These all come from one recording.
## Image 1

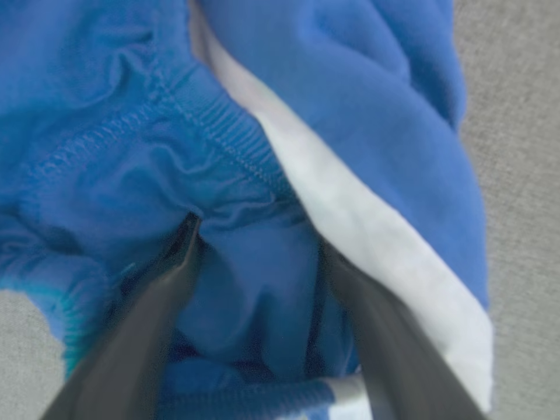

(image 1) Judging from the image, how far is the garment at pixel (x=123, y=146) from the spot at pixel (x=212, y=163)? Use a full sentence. A straight line from the garment at pixel (x=123, y=146) to the spot at pixel (x=212, y=163) would be 2.9 centimeters long.
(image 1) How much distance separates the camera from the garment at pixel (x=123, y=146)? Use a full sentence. In camera coordinates, the garment at pixel (x=123, y=146) has a depth of 8.4 centimeters.
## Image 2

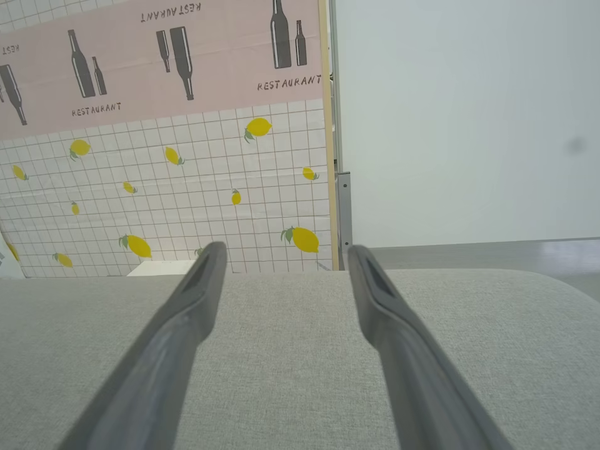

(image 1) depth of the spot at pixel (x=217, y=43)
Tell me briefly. The depth of the spot at pixel (x=217, y=43) is 7.4 centimeters.
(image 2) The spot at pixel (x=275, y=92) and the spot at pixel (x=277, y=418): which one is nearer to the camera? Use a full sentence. Of the spot at pixel (x=277, y=418) and the spot at pixel (x=275, y=92), the one nearer the lens is the spot at pixel (x=277, y=418).
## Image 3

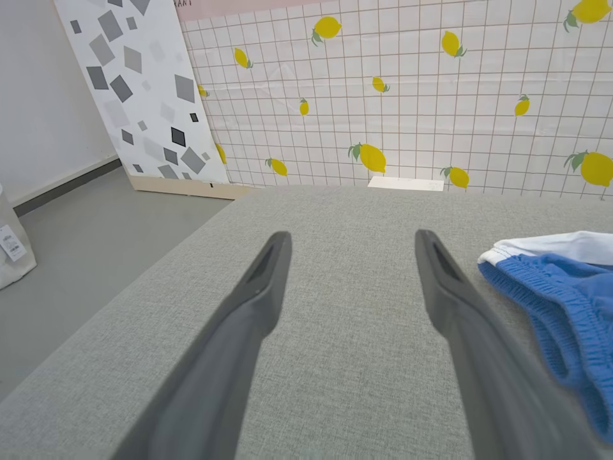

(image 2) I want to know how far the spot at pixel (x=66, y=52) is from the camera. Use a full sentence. In camera coordinates, the spot at pixel (x=66, y=52) has a depth of 84.2 centimeters.
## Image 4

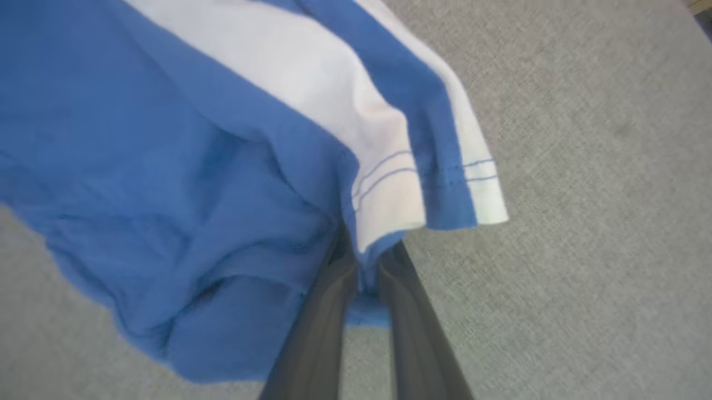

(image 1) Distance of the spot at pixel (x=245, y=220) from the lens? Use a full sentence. The spot at pixel (x=245, y=220) has a depth from the camera of 9.1 centimeters.
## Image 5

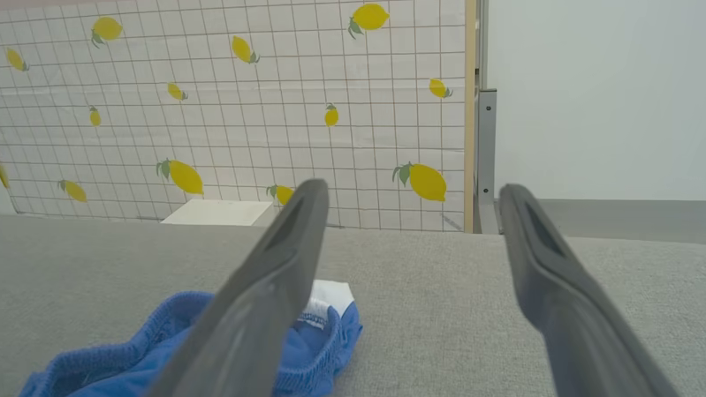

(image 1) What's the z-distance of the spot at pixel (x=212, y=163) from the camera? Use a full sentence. The z-distance from the camera to the spot at pixel (x=212, y=163) is 8.5 centimeters.
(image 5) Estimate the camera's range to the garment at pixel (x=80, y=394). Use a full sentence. Looking through the camera, the garment at pixel (x=80, y=394) is about 25.3 centimeters away.
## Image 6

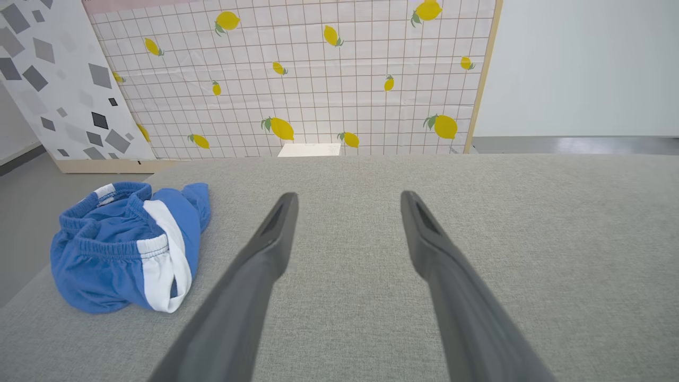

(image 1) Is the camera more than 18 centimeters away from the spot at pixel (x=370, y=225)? no
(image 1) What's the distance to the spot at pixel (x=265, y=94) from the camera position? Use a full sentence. The camera depth at the spot at pixel (x=265, y=94) is 7.5 centimeters.
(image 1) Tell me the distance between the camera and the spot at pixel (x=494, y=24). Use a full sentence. The spot at pixel (x=494, y=24) has a depth from the camera of 7.8 centimeters.
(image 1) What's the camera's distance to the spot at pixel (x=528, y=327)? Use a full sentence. The camera sees the spot at pixel (x=528, y=327) at a depth of 10.7 centimeters.
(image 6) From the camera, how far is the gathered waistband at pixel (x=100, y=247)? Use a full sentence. Measured from the camera, the gathered waistband at pixel (x=100, y=247) is 22.0 centimeters away.
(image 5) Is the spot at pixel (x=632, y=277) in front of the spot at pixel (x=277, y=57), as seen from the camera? yes
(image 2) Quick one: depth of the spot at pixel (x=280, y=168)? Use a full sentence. The z-distance from the camera to the spot at pixel (x=280, y=168) is 92.4 centimeters.
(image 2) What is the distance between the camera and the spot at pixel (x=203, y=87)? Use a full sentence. The estimated depth of the spot at pixel (x=203, y=87) from the camera is 85.9 centimeters.
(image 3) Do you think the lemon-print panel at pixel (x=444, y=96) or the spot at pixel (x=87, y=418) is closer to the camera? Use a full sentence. Weighing the lemon-print panel at pixel (x=444, y=96) against the spot at pixel (x=87, y=418) for camera distance, the nearer is the spot at pixel (x=87, y=418).
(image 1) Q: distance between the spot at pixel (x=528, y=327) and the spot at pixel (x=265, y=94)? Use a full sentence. The real-world distance between the spot at pixel (x=528, y=327) and the spot at pixel (x=265, y=94) is approximately 12.2 centimeters.
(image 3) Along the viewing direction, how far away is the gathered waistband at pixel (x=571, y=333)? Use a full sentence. The gathered waistband at pixel (x=571, y=333) sits 17.6 centimeters from the camera.
